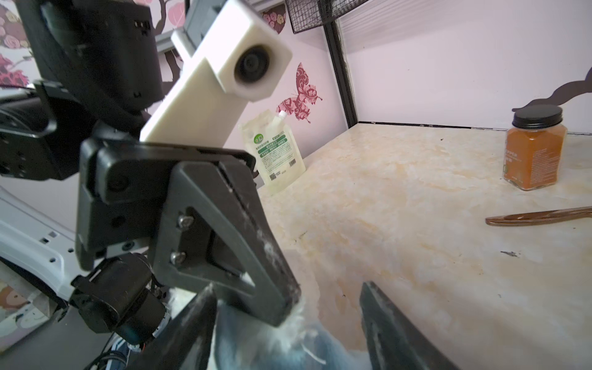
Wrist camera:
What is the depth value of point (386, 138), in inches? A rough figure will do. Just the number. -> 24
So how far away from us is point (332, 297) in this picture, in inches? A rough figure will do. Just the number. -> 11
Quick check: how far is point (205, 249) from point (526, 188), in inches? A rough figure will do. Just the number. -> 17
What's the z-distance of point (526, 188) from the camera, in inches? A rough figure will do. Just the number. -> 12
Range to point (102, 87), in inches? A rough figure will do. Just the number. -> 5
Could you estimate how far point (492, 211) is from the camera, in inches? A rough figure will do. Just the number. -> 12
